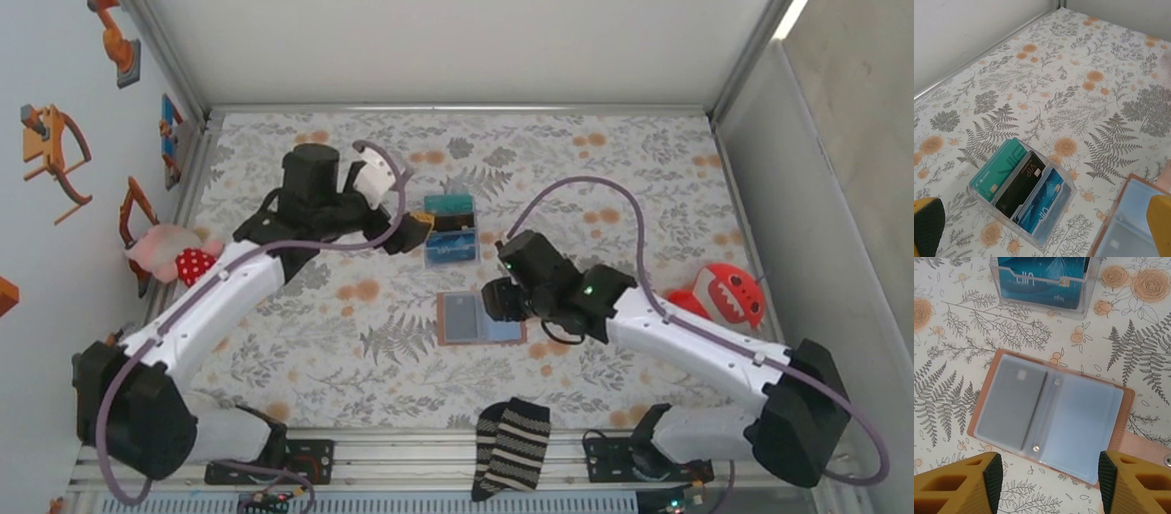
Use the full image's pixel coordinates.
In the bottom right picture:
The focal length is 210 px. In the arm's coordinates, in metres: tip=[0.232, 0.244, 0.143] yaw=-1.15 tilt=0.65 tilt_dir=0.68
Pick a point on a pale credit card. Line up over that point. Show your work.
Pale credit card: pixel (1011, 405)
Going straight down, the gripper lands at: (1073, 438)
Error right in the image ~ -0.066 m
Error up in the image ~ 0.035 m
Image right, in the arm's axes = (cos(yaw), sin(yaw)) = (cos(-1.15), sin(-1.15)) = (0.408, -0.913)
Image up, in the arm's axes = (-sin(yaw), cos(yaw)) = (0.913, 0.408)
Move = error right * image right + error up * image up = -0.066 * (0.408, -0.913) + 0.035 * (0.913, 0.408) = (0.005, 0.075) m
Target = tip + move = (0.232, 0.244) + (0.005, 0.075) = (0.237, 0.319) m
Distance to move = sqrt(0.005**2 + 0.075**2) = 0.075 m
Lined up before moving (within 0.02 m)? 0.075 >= 0.02, so no
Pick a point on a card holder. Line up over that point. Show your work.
Card holder: pixel (1089, 417)
Going straight down, the gripper lands at: (1073, 438)
Error right in the image ~ 0.016 m
Error up in the image ~ 0.020 m
Image right, in the arm's axes = (cos(yaw), sin(yaw)) = (cos(-1.15), sin(-1.15)) = (0.408, -0.913)
Image up, in the arm's axes = (-sin(yaw), cos(yaw)) = (0.913, 0.408)
Move = error right * image right + error up * image up = 0.016 * (0.408, -0.913) + 0.020 * (0.913, 0.408) = (0.025, -0.006) m
Target = tip + move = (0.232, 0.244) + (0.025, -0.006) = (0.257, 0.238) m
Distance to move = sqrt(0.025**2 + (-0.006)**2) = 0.026 m
Lined up before moving (within 0.02 m)? 0.026 >= 0.02, so no
